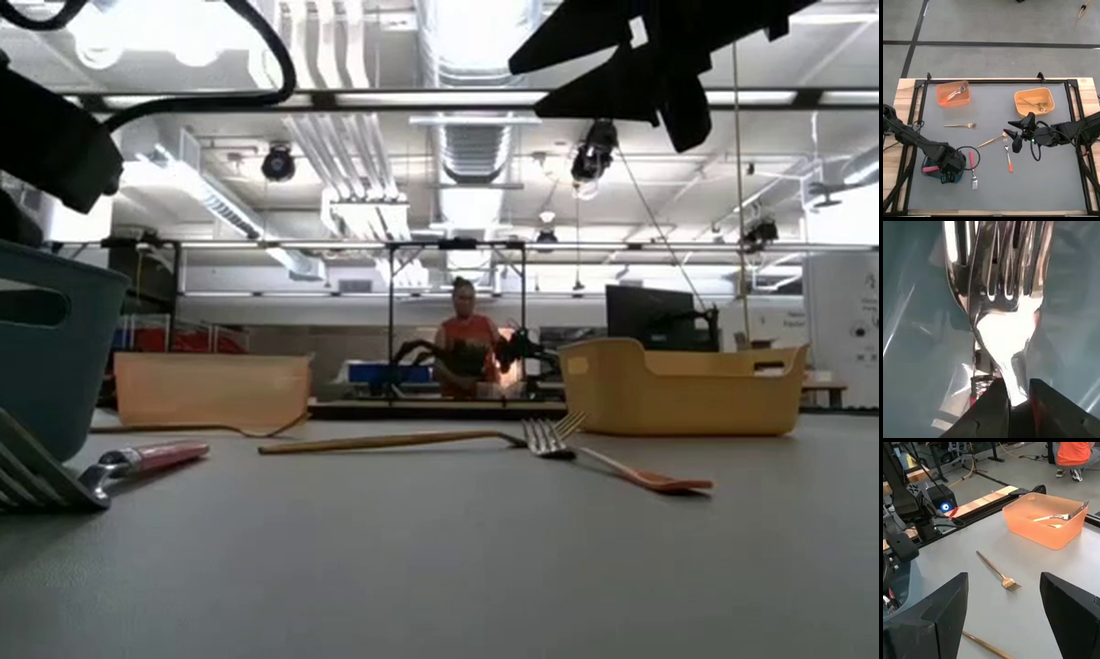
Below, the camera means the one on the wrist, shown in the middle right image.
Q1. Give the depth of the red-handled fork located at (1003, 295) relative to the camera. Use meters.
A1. 0.094 m.

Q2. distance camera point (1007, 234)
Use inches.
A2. 3.5 in.

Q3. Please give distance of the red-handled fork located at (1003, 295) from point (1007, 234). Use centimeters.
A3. 1.9 cm.

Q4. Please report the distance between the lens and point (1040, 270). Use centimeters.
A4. 9.5 cm.

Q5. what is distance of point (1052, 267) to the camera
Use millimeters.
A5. 121 mm.

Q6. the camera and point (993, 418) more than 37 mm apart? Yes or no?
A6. Yes.

